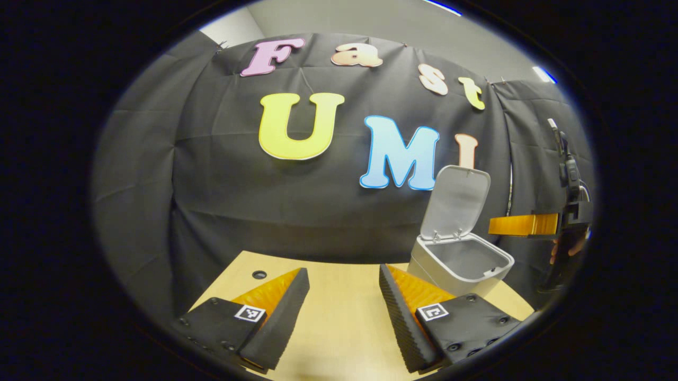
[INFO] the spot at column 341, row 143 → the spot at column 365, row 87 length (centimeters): 33.6
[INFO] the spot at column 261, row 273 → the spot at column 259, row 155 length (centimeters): 52.6
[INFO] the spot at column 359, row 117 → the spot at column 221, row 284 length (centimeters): 90.0
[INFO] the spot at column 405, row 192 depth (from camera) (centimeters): 71.1
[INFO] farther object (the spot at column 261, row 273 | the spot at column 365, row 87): spot at column 365, row 87
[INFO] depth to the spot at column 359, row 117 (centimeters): 63.1
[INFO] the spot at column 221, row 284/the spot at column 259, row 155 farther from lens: spot at column 259, row 155
